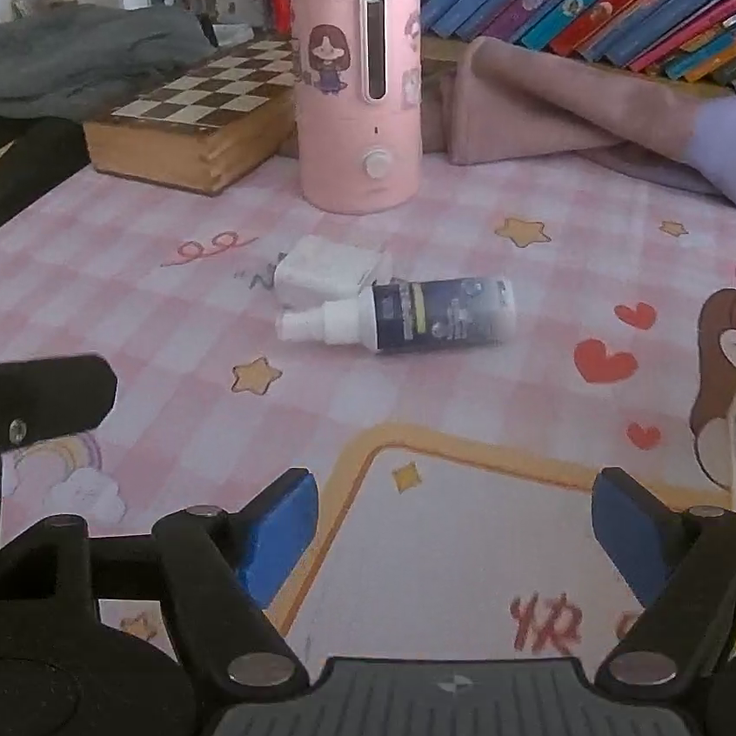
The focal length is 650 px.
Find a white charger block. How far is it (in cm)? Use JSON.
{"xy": [320, 270], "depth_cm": 33.7}
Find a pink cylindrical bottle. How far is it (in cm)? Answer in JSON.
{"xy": [353, 11], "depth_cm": 34.0}
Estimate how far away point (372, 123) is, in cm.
38.9
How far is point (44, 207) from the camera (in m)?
0.44
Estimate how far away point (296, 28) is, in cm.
36.3
